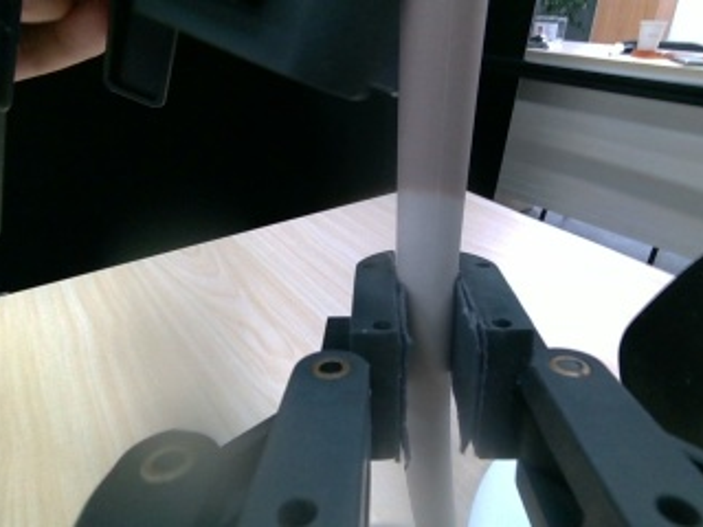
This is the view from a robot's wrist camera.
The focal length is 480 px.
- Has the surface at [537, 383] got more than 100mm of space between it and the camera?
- No.
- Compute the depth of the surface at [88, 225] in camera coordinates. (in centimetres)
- 94cm.
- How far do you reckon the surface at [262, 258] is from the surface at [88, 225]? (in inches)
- 25in.
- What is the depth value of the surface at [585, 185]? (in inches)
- 57in.
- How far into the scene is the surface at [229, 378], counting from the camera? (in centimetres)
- 32cm.
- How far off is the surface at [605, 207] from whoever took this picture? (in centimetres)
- 141cm.
